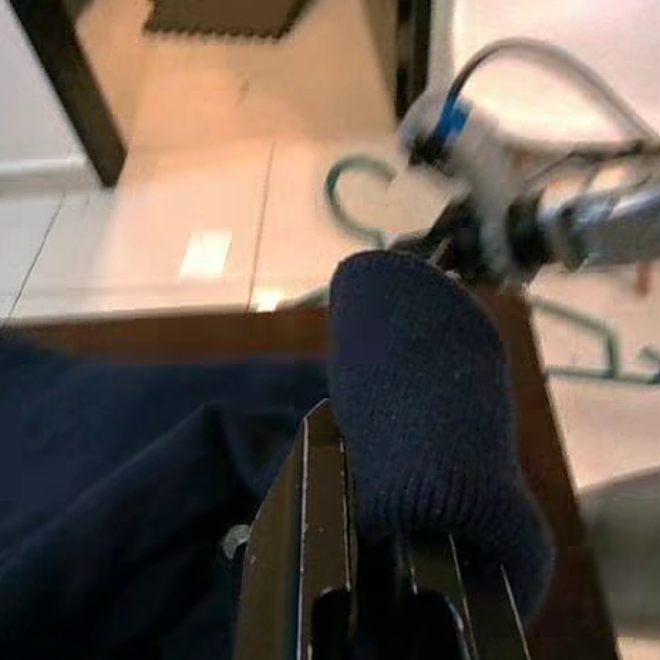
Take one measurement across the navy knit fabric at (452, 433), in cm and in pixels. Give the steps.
True span ~ 2.4 cm
Opposite edges: (348, 460), (514, 418)
Apparent span = sqrt((514 - 348)**2 + (460 - 418)**2) = 171 px
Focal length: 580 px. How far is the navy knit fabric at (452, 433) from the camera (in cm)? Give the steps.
Distance from the camera = focal length * true span / apparent span = 580 * 2.4 / 171 = 8.1 cm
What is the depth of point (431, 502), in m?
0.066
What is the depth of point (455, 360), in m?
0.083
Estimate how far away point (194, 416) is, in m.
0.214
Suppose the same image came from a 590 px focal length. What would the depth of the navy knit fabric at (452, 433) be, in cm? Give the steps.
Distance from the camera = focal length * true span / apparent span = 590 * 2.4 / 171 = 8.3 cm
